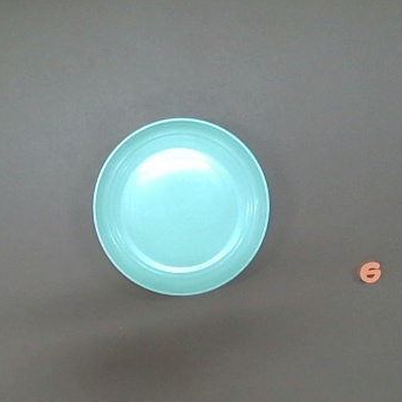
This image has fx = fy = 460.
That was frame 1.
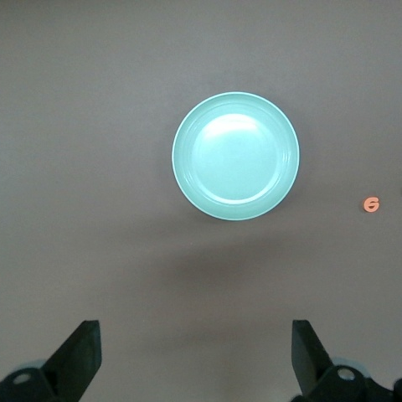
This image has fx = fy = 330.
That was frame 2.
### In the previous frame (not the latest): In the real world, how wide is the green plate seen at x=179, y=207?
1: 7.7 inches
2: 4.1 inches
1

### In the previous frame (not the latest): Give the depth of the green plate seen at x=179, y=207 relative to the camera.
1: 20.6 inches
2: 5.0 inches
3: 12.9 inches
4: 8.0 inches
1

